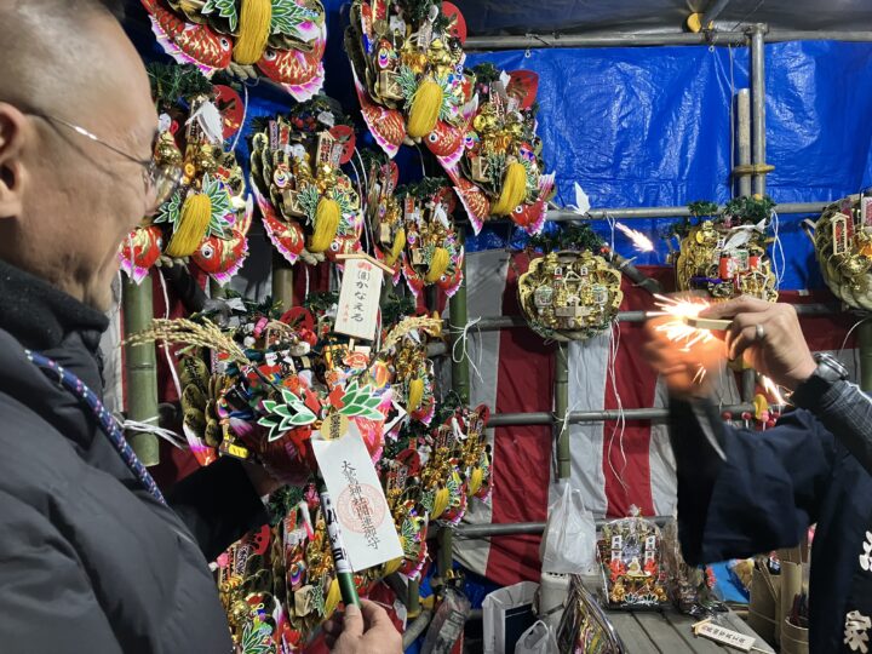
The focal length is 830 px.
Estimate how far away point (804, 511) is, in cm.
188.7
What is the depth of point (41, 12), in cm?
106.2
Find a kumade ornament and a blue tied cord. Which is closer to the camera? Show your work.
Kumade ornament: at (199, 190), depth ≈ 185.4 cm
Blue tied cord: at (101, 418), depth ≈ 111.5 cm
Comparison: 111.5 < 185.4
Closer: blue tied cord
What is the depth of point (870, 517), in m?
1.801
